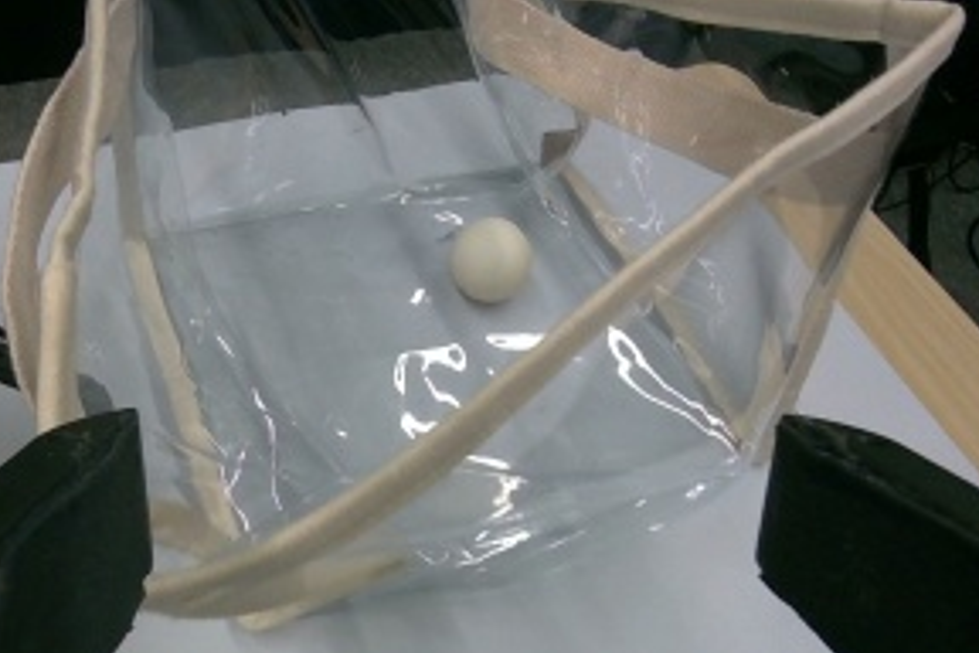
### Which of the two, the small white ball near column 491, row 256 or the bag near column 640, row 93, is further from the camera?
the small white ball

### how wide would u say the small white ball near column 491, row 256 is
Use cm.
4.0 cm

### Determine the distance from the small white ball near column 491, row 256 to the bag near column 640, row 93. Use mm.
112 mm

